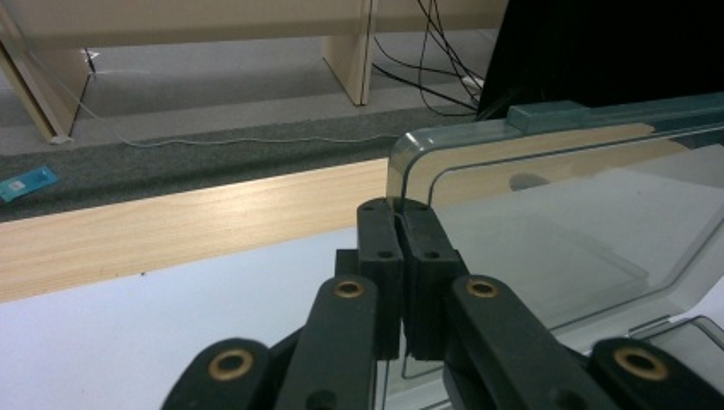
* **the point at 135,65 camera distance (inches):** 71.2
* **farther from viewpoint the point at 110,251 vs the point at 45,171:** point at 45,171
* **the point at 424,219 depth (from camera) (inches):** 4.0
